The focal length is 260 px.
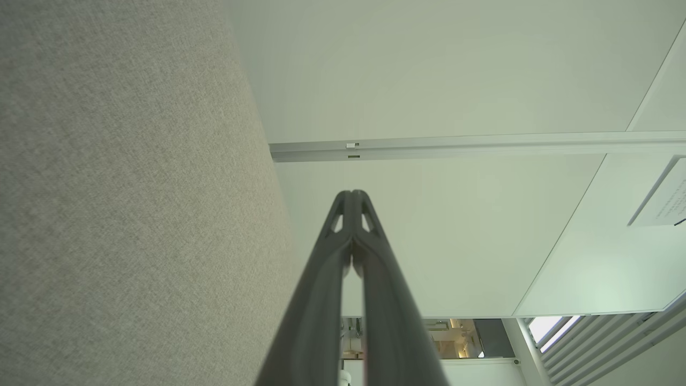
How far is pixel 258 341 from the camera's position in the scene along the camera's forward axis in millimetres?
337

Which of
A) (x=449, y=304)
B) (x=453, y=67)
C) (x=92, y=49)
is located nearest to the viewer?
(x=92, y=49)

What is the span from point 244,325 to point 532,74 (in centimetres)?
78.4

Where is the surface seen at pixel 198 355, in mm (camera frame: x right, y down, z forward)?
(-126, 148, 220)

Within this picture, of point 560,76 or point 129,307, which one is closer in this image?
point 129,307

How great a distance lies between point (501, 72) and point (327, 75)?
417mm

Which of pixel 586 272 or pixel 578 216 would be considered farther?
pixel 586 272

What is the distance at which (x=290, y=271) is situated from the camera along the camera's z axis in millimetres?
491

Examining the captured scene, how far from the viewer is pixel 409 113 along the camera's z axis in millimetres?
686

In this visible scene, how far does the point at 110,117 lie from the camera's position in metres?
0.148

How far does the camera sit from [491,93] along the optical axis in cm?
64.9

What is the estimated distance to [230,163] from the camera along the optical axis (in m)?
0.283

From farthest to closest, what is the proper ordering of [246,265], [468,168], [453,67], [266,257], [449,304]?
[449,304]
[468,168]
[453,67]
[266,257]
[246,265]

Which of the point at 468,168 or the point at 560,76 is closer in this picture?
the point at 560,76

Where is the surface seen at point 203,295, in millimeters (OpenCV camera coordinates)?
(-125, 99, 229)

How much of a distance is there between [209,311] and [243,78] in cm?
27.3

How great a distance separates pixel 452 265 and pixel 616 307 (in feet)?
3.653

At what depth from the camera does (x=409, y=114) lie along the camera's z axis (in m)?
0.690

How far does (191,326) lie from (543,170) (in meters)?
0.964

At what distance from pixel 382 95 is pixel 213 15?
0.462 meters

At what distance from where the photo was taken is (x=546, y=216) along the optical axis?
3.056 ft

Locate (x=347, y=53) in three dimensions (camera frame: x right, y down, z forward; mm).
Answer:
(6, -301, 598)

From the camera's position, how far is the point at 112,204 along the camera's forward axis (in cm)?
14.9
